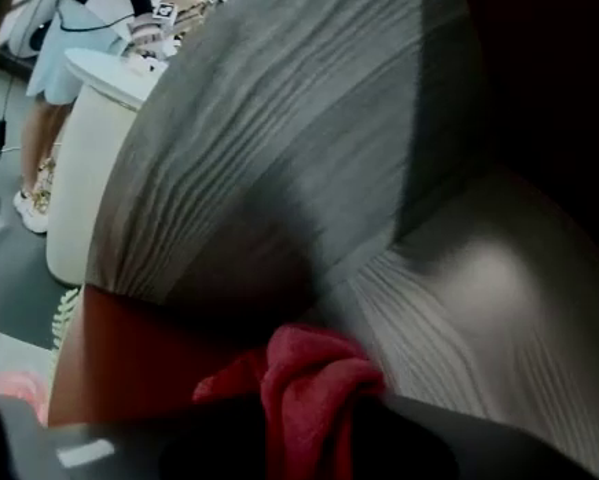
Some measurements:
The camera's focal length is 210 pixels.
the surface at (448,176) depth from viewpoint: 9.6 centimeters
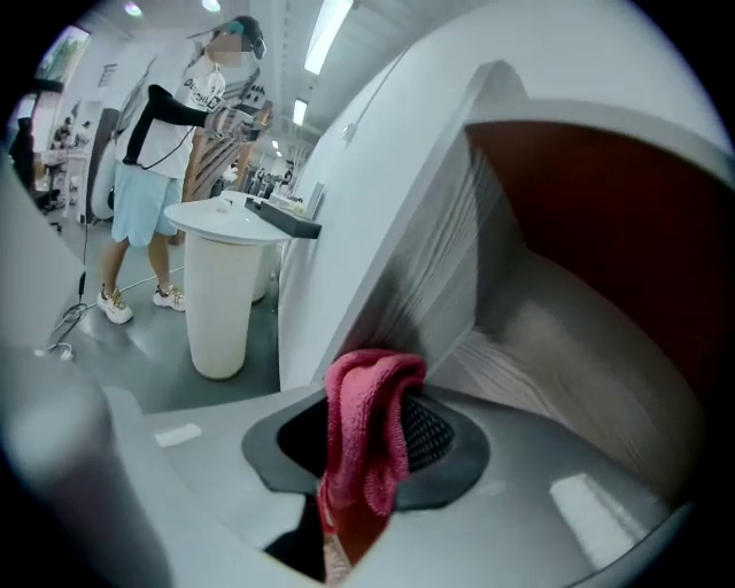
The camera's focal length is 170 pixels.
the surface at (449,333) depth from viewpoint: 13.5 centimeters
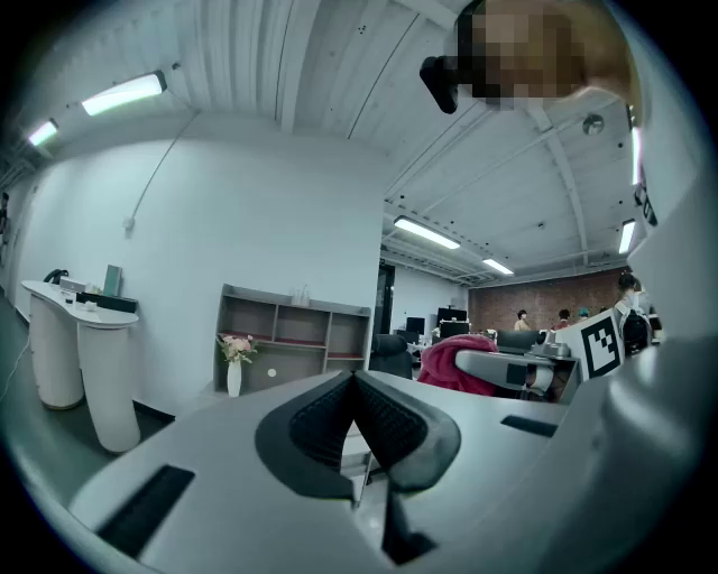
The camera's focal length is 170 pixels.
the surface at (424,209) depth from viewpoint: 238.1 centimeters
